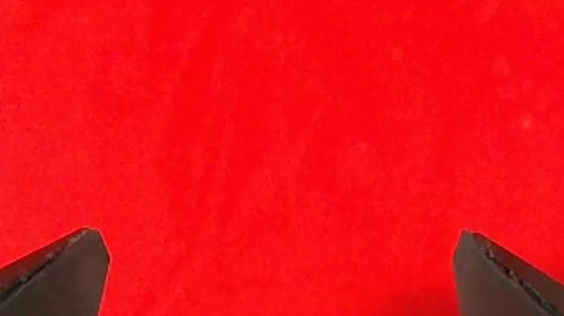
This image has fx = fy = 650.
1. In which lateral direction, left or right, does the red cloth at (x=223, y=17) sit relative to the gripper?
left
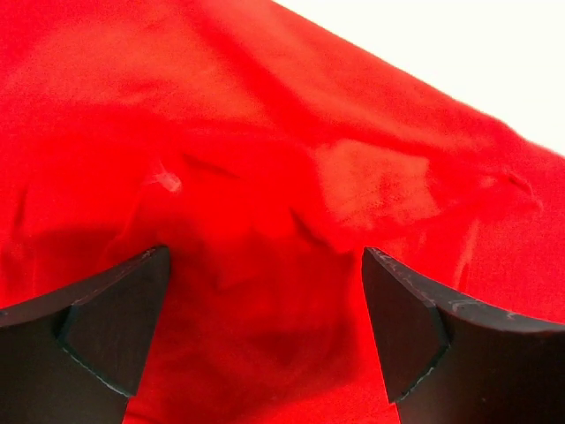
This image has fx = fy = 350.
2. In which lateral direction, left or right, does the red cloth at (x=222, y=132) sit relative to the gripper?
left
